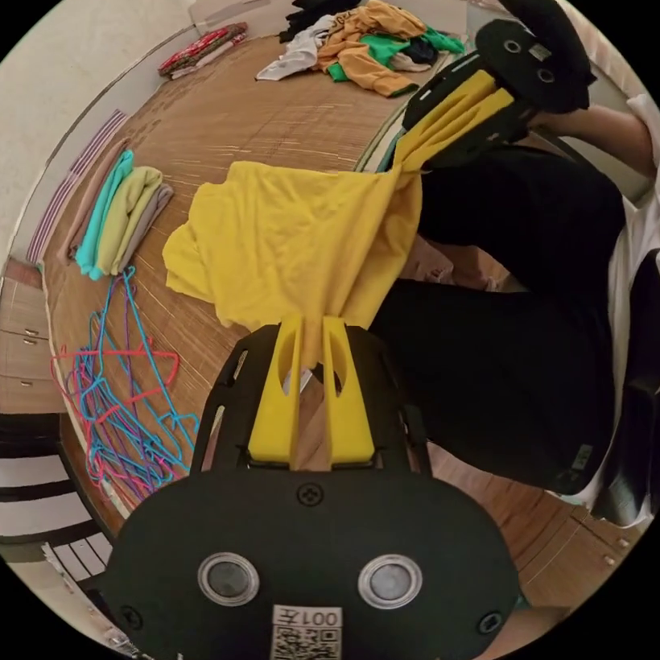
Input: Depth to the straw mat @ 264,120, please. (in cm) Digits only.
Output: 35.2
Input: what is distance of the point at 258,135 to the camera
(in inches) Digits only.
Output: 13.4
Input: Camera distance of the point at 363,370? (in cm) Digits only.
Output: 9.0
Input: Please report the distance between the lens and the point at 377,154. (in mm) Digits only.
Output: 250
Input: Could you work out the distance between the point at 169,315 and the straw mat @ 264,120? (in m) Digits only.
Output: 0.456
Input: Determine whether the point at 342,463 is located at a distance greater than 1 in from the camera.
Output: yep
